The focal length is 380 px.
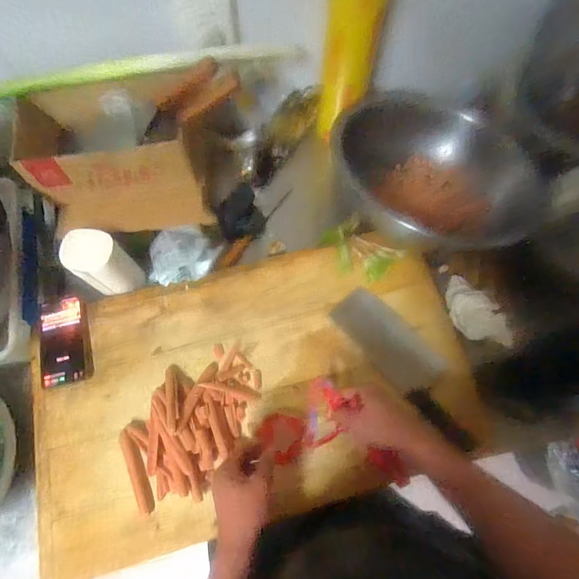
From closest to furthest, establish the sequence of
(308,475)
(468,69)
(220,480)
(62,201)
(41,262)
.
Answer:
(220,480)
(308,475)
(62,201)
(41,262)
(468,69)

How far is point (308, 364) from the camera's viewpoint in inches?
26.55

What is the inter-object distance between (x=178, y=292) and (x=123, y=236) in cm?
15.8

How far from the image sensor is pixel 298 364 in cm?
67.6

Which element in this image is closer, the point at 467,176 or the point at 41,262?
the point at 41,262

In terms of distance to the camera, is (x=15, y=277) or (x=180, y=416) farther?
(x=15, y=277)

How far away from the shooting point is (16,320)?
65.6 centimetres

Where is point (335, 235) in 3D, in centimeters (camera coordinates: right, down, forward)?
(9.4, -11.0, 77.9)

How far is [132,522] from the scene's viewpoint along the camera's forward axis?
0.581m

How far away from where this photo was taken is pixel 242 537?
0.446 meters

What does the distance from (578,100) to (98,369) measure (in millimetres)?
1073

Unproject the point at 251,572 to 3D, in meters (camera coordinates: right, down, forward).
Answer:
(-0.043, 0.320, 0.428)

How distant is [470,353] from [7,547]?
0.875 metres

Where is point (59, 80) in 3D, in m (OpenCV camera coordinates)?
(-0.392, -0.356, 0.646)

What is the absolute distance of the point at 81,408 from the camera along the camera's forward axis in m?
0.645

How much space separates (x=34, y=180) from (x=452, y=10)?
1100mm

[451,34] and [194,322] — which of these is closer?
[194,322]

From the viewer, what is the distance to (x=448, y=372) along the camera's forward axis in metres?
0.678

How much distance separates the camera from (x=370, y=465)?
1.793 feet

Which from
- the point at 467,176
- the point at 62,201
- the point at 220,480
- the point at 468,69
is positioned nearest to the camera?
the point at 220,480

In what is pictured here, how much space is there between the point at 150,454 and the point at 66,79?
641mm

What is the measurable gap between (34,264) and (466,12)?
1.195 metres

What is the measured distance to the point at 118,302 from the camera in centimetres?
71.5
